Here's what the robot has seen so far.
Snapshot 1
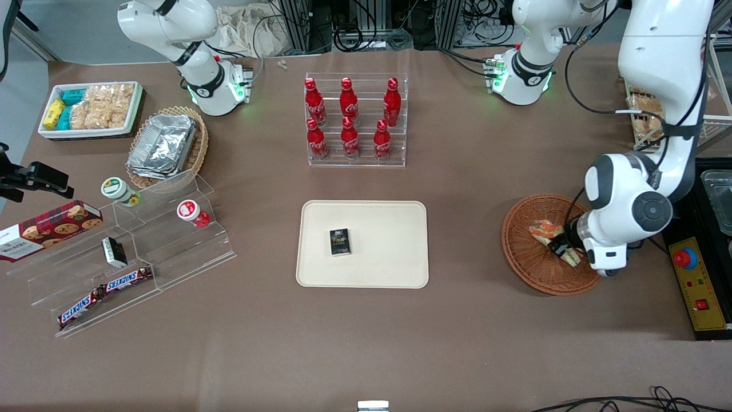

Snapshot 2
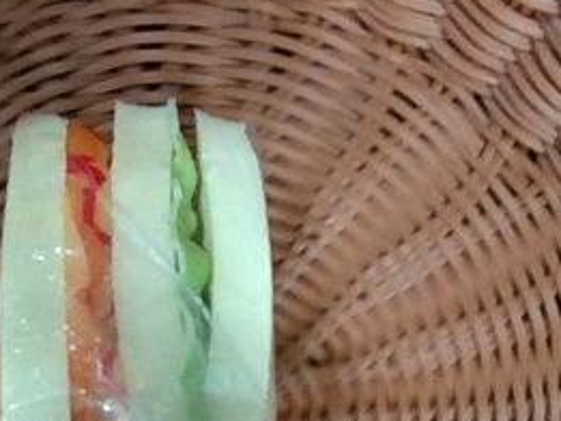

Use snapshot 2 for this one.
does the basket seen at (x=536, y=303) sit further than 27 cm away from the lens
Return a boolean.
False
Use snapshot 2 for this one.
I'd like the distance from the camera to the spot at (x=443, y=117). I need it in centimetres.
20.4 cm
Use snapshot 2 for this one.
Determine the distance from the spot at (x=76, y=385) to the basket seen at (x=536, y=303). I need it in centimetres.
12.6 cm
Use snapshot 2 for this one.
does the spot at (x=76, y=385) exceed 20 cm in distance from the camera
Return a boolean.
False
